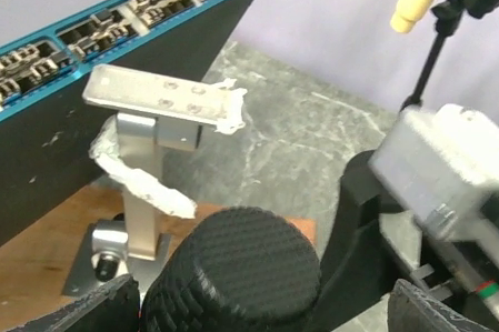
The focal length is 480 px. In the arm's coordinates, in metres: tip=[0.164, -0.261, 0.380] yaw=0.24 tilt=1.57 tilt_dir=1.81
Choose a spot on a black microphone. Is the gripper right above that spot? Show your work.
Black microphone: pixel (230, 299)
Spot straight below the gripper: (263, 286)
Gap right in the picture ≈ -0.010 m
Gap up in the picture ≈ -0.023 m
Picture right, in the arm's axes = (cos(yaw), sin(yaw)) = (cos(0.24), sin(0.24)) = (0.971, 0.238)
Picture up, in the arm's axes = (-sin(yaw), cos(yaw)) = (-0.238, 0.971)
Move = gap right × picture right + gap up × picture up = -0.010 × (0.971, 0.238) + (-0.023) × (-0.238, 0.971) = (-0.004, -0.025) m
New position = tip + move = (0.164, -0.261) + (-0.004, -0.025) = (0.160, -0.286) m
Distance to move = √((-0.004)² + (-0.025)²) = 0.025 m
Lined up (within 0.02 m)? 0.025 ≥ 0.02, so no
